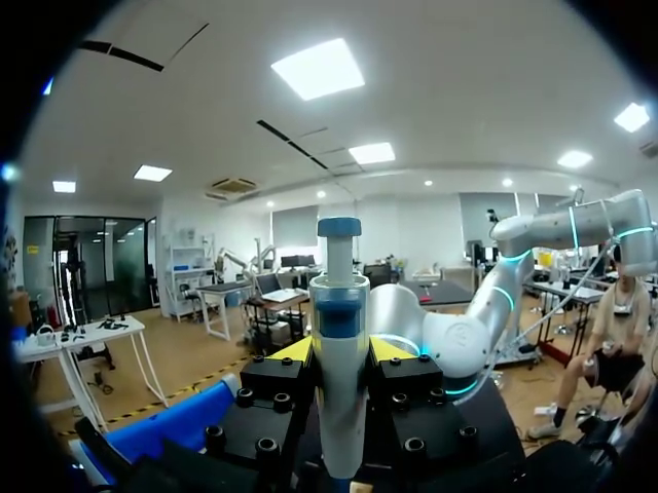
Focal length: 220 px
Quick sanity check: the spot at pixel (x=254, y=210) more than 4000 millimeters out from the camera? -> yes
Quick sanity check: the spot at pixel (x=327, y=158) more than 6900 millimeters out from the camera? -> no
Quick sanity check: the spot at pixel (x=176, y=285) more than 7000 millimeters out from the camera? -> no
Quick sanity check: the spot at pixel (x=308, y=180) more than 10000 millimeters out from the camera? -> no
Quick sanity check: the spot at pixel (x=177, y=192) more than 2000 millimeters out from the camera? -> yes
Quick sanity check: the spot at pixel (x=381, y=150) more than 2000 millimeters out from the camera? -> yes
